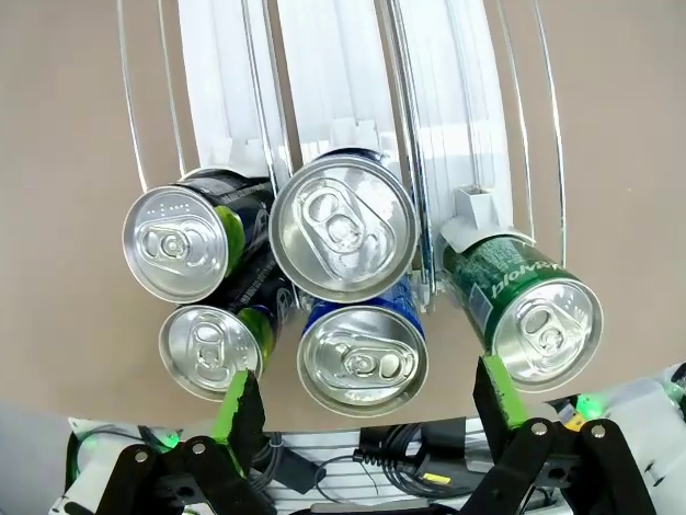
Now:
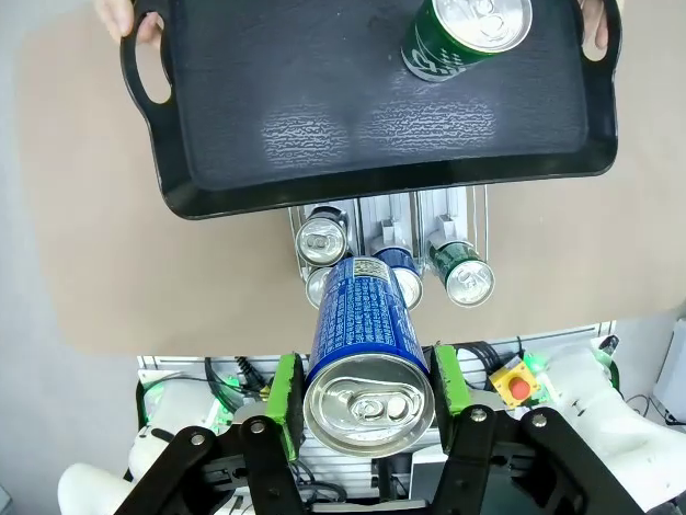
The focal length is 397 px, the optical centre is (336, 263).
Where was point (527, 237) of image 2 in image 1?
[611, 226]
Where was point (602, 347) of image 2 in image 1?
[675, 379]
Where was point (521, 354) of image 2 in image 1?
[574, 400]
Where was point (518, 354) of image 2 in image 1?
[571, 401]
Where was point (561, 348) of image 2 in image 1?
[625, 386]
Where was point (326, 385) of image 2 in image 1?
moved
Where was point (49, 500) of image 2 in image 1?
out of view
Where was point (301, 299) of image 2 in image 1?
hidden
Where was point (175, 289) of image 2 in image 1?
[54, 325]
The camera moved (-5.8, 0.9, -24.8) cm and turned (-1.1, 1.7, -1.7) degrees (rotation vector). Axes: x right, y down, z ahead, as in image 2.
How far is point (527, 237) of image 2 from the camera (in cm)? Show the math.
Same point in image 1: (611, 226)
Lens distortion: too large to triangulate
Depth ≈ 51.7 cm
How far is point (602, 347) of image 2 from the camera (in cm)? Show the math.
Same point in image 1: (675, 379)
Lens distortion: too large to triangulate
Depth ≈ 71.1 cm
